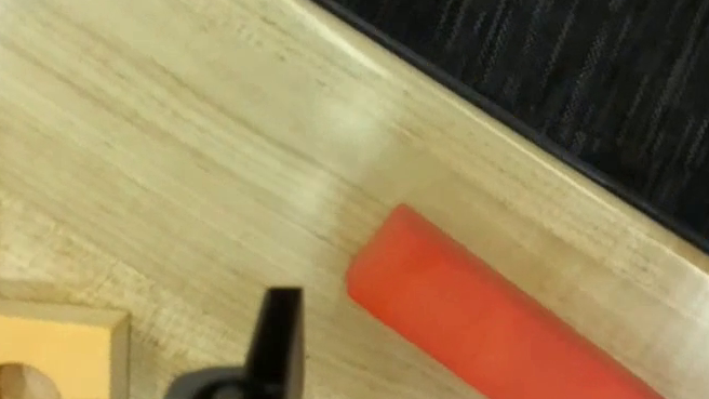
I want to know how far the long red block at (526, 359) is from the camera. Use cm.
The depth of the long red block at (526, 359) is 29.6 centimetres.
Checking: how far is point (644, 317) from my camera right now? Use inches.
Point (644, 317) is at a depth of 13.0 inches.
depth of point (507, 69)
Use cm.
The camera sees point (507, 69) at a depth of 135.1 centimetres.
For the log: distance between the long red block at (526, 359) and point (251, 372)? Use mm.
The real-world distance between the long red block at (526, 359) and point (251, 372) is approximately 193 millimetres.
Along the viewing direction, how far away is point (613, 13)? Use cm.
Point (613, 13) is at a depth of 132.5 centimetres.
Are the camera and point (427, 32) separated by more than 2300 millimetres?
No.
